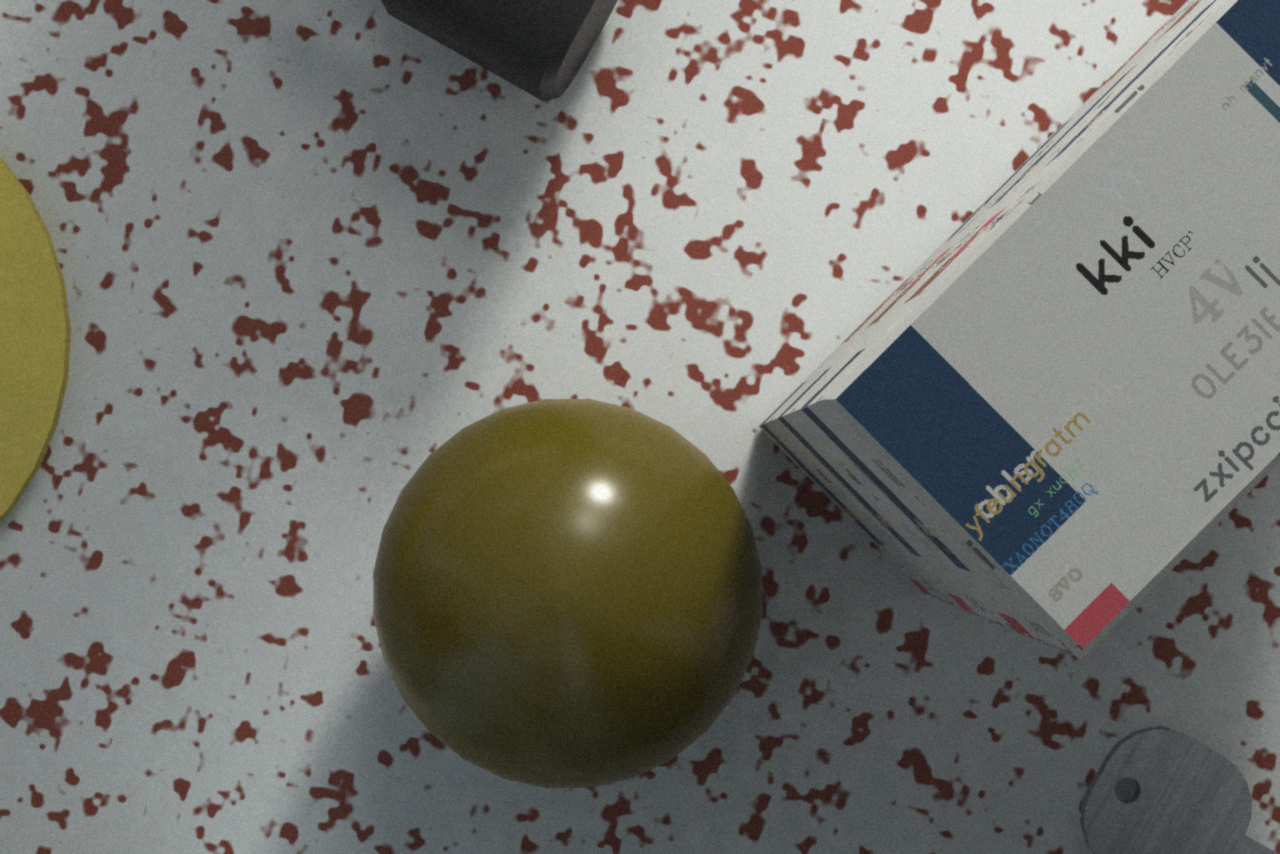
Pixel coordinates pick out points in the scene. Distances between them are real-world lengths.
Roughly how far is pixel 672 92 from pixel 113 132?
0.285 feet

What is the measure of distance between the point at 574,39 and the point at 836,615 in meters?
0.099

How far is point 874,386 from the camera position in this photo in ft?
0.942

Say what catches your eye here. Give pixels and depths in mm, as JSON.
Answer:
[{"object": "ball", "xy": [567, 593], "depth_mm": 391}]

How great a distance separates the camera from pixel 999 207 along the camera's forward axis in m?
0.345

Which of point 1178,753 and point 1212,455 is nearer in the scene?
point 1212,455

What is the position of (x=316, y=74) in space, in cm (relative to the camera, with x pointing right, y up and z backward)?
(-5.0, 5.5, -44.9)

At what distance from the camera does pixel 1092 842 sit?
0.443 metres

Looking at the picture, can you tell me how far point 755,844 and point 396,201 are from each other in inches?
4.48

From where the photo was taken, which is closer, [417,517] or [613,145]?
[417,517]

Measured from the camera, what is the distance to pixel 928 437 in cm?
28.7

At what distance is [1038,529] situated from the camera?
0.287m

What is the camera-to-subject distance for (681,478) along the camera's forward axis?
0.403 m

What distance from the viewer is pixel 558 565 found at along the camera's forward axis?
1.285 feet

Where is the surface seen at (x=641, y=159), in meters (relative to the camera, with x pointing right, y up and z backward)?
(0.000, 0.041, -0.449)

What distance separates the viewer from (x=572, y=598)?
391 millimetres

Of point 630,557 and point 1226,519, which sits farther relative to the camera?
point 1226,519

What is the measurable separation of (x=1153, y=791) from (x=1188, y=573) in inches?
1.34
